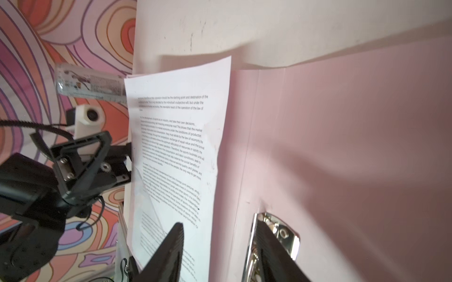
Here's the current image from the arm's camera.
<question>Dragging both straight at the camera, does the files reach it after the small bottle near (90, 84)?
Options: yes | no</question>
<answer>no</answer>
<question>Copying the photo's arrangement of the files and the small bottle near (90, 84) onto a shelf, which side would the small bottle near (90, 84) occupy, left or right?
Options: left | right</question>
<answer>left</answer>
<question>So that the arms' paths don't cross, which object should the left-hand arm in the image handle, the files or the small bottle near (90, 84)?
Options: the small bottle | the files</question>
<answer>the small bottle</answer>
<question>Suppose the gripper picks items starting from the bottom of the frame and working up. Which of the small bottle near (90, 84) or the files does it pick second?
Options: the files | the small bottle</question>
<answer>the small bottle</answer>
